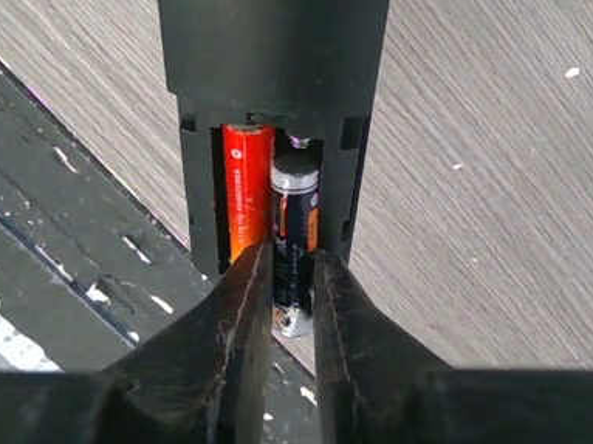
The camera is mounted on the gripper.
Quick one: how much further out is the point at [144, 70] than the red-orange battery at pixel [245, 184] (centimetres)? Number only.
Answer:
15.8
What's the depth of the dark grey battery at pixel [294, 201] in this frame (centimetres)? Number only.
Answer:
13.4
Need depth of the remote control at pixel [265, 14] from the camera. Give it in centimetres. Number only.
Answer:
10.3
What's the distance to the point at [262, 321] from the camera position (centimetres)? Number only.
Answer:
12.2
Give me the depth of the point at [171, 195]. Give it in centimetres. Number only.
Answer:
31.9
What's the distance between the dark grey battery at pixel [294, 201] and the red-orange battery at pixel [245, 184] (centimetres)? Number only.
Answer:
1.0
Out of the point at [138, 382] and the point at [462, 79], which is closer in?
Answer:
point at [138, 382]
